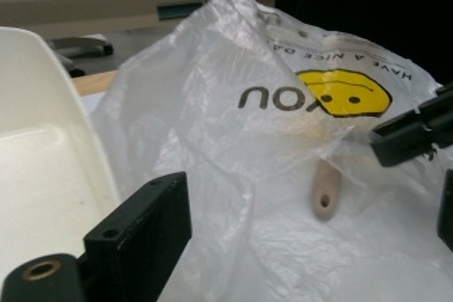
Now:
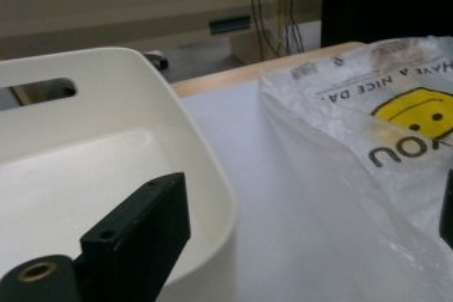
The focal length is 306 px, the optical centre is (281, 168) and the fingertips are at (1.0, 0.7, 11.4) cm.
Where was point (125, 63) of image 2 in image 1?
[20, 48]
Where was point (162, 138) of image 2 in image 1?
[74, 138]
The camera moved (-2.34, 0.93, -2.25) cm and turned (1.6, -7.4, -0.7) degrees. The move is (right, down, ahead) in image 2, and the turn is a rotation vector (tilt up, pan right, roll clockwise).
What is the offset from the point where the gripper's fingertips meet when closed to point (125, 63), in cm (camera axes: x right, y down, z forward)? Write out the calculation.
Match in image 1: (20, 48)
Lens distortion: small
Without the rotation = (20, 48) rotated by (-1.6, 7.4, 0.7) degrees = (85, 66)
Shift in x = 85 - 125 = -40 px
Pixels from centre = 85 - 281 = -196 px
Depth = (focal length * move right - pixels from centre * move ahead) / shift = (306 * (-2.34) - (-196) * (-2.25)) / (-40) = (-716.04 - 441) / (-40) = -1157.04 / (-40) = 28.9 cm
Right of the camera = (x - centre x) * depth / focal length = (125 - 281) * 28.9 / 306 = -14.7 cm
Down from the camera = (y - centre y) * depth / focal length = (63 - 168) * 28.9 / 306 = -9.9 cm
From the fingertips = (right, down, depth) - fingertips = (-14.7, -9.9, 28.9) - (1.0, 0.7, 11.4) = (-15.7, -10.6, 17.5) cm
Between the fingers? no
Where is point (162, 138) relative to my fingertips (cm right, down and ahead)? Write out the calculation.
Match in image 1: (74, 138)
Lens distortion: small
Without the rotation = (74, 138) rotated by (-1.6, 7.4, 0.7) degrees = (128, 146)
Shift in x = 128 - 162 = -34 px
Pixels from centre = 128 - 281 = -153 px
Depth = (focal length * move right - pixels from centre * move ahead) / shift = (306 * (-2.34) - (-153) * (-2.25)) / (-34) = (-716.04 - 344.25) / (-34) = -1060.29 / (-34) = 31.2 cm
Right of the camera = (x - centre x) * depth / focal length = (162 - 281) * 31.2 / 306 = -12.1 cm
Down from the camera = (y - centre y) * depth / focal length = (138 - 168) * 31.2 / 306 = -3.1 cm
From the fingertips = (right, down, depth) - fingertips = (-12.1, -3.1, 31.2) - (1.0, 0.7, 11.4) = (-13.1, -3.8, 19.8) cm
Between the fingers? no
